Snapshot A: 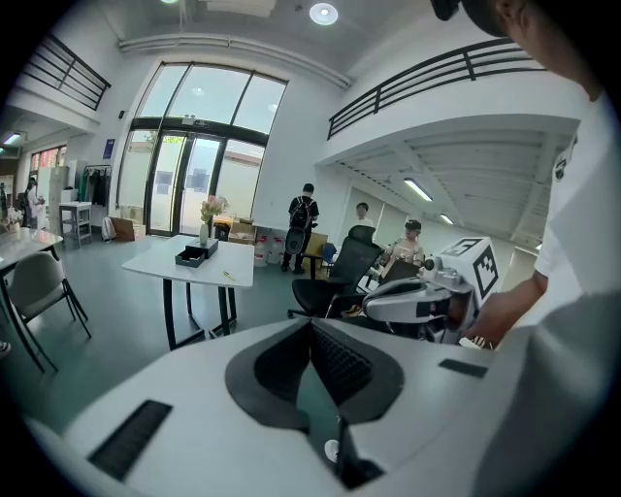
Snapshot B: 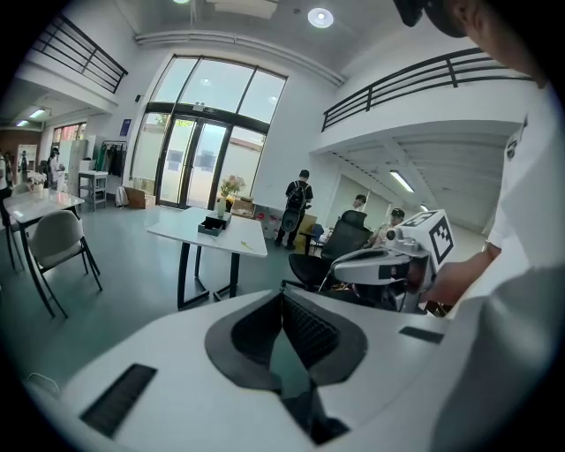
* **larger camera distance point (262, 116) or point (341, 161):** point (341, 161)
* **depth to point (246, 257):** 2.07 m
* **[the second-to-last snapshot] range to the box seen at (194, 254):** 0.75 m
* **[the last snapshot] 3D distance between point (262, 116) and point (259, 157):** 1.17 m
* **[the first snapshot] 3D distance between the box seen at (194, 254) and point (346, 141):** 2.75 m
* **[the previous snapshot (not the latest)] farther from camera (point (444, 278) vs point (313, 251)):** point (313, 251)
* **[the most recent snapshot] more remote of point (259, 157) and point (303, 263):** point (259, 157)
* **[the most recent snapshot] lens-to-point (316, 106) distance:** 2.96 m
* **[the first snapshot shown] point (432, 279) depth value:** 0.17 m
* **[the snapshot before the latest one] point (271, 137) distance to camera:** 2.81 m
